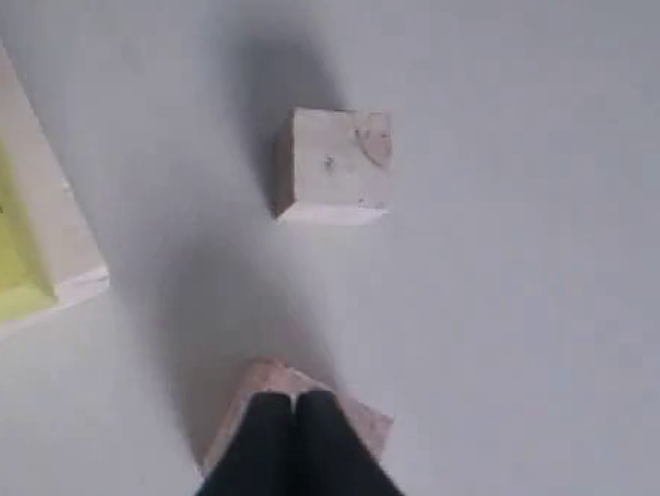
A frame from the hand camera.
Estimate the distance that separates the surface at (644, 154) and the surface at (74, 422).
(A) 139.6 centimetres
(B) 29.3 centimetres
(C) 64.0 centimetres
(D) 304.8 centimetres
B
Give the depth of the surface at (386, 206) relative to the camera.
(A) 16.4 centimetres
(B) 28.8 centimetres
B
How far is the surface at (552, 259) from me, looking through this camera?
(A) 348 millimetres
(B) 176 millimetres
A
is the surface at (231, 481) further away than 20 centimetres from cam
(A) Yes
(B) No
B
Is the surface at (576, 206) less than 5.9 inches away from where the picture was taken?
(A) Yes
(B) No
B
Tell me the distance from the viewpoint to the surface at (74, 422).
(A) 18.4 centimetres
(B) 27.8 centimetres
B
